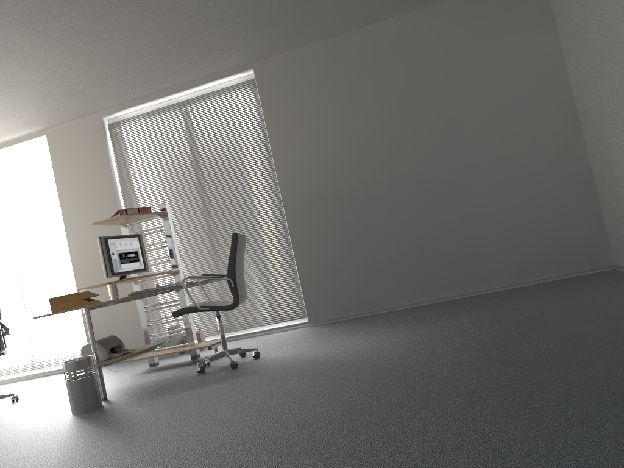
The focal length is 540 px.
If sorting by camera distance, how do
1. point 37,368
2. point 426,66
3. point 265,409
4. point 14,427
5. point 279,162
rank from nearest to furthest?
point 265,409 → point 14,427 → point 426,66 → point 279,162 → point 37,368

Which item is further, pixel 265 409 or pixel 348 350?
pixel 348 350

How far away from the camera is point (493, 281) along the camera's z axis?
5.43 metres

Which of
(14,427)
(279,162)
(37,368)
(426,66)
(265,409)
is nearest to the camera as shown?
(265,409)

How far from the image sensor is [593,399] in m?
1.93

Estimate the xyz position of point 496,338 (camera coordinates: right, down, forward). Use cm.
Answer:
(111, 63, 326)

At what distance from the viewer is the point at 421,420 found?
6.92 ft

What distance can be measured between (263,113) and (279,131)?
0.28 meters

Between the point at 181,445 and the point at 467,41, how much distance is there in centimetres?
471

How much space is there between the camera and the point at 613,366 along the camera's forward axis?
7.37 feet

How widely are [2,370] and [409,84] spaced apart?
6.27 m

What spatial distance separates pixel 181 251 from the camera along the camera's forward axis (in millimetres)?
6349

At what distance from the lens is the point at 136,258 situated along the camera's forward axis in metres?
5.12

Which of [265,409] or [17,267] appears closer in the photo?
[265,409]

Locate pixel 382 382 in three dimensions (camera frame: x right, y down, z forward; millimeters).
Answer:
(366, 774, 2808)

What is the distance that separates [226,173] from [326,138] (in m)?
1.23

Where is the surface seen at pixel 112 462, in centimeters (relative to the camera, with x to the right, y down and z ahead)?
(-91, 104, 246)

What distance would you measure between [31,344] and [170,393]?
417 cm

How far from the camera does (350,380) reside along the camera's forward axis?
3.01m

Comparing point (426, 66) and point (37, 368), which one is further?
point (37, 368)

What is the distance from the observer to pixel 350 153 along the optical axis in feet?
18.9

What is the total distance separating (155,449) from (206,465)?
0.49m

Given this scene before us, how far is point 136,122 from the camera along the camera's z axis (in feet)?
21.3
